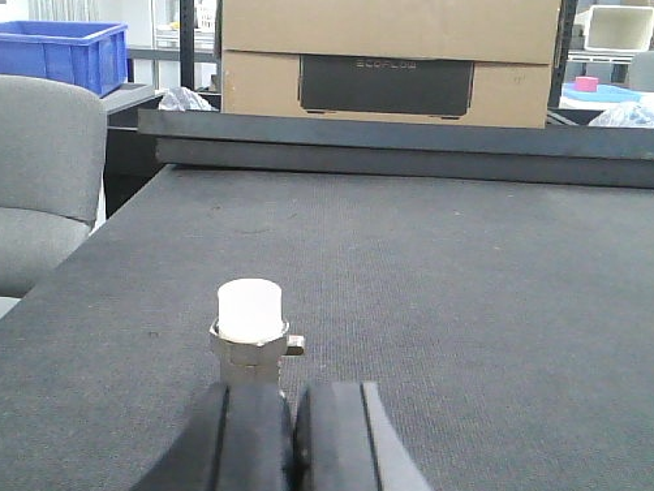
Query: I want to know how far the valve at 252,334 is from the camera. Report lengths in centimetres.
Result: 33.2
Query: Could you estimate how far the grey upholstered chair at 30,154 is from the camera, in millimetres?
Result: 1103
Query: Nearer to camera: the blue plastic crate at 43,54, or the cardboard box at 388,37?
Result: cardboard box
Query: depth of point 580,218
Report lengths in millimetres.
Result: 810
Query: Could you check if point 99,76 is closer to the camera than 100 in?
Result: Yes.
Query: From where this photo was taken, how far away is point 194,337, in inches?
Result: 18.3
